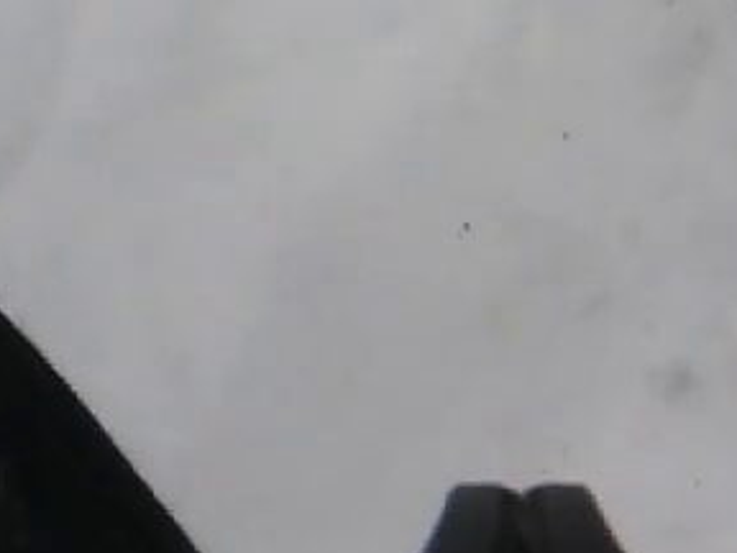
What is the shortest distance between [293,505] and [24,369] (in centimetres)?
10.7

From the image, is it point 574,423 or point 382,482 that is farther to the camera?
point 382,482

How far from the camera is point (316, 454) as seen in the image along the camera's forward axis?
0.328m

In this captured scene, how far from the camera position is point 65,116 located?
15.58 inches

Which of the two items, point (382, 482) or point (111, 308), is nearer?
point (382, 482)

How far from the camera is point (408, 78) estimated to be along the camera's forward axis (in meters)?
0.318

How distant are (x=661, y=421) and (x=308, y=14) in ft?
0.484

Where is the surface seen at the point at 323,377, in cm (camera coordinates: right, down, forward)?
(-1.1, 2.6, 32.8)

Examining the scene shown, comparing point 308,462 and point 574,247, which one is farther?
point 308,462

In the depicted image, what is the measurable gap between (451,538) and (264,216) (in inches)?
9.70

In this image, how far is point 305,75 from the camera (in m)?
0.339

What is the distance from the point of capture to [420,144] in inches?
12.39

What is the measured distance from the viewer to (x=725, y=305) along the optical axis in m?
0.263

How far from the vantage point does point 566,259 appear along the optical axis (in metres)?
0.287

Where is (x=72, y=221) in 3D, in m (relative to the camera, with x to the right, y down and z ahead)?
(-0.088, -0.017, 0.390)

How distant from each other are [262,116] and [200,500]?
10.5 cm

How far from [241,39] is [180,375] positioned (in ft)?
0.311

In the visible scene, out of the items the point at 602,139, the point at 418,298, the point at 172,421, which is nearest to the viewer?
the point at 602,139

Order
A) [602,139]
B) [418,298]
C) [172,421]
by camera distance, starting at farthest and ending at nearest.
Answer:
[172,421]
[418,298]
[602,139]

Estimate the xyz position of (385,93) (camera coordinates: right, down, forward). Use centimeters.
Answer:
(0.4, -4.7, 32.3)

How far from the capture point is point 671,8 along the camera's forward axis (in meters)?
0.275

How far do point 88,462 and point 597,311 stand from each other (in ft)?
0.541

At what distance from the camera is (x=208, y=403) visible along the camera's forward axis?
13.84 inches
